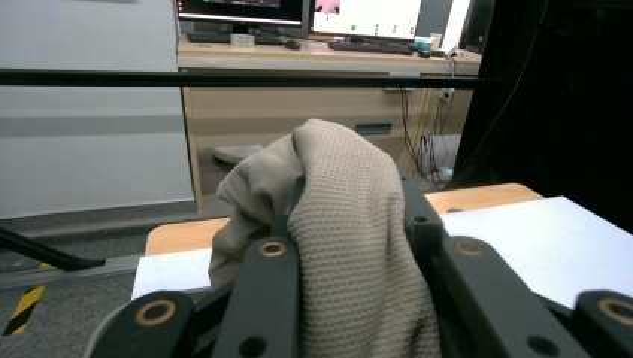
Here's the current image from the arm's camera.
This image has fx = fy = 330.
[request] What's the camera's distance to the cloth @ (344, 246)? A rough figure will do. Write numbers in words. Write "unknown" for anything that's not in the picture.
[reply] Eight centimetres
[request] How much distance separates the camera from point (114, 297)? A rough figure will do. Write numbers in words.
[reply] One hundred eleven centimetres
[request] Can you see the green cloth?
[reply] No
